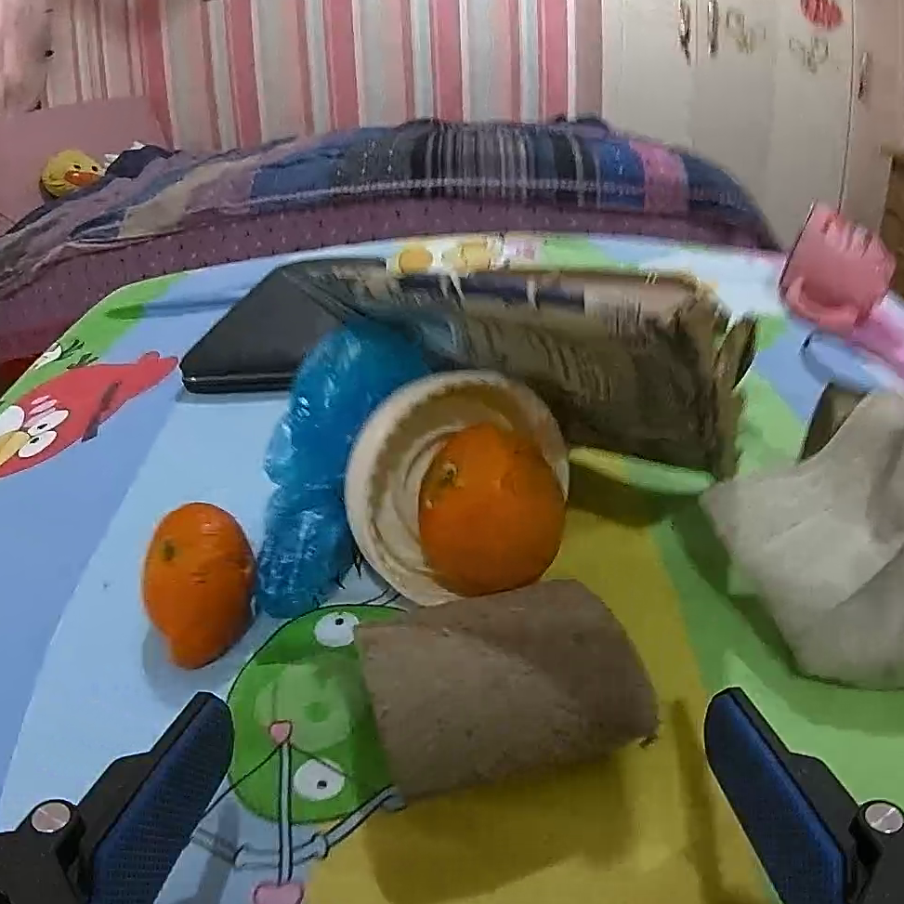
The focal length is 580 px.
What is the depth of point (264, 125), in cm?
231.5
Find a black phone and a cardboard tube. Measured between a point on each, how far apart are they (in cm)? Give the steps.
Black phone: pixel (267, 334), depth ≈ 26.6 cm
Cardboard tube: pixel (483, 690), depth ≈ 10.8 cm
Difference across the image ≈ 16.8 cm
Depth difference = 26.6 − 10.8 = 15.8 cm
Straight-line distance = √(difference across the image² + depth difference²) = √(16.8² + 15.8²) = 23.1 cm
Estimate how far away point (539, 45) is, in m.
2.060
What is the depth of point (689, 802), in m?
0.112
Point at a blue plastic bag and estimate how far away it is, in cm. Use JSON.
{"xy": [360, 363], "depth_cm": 15.4}
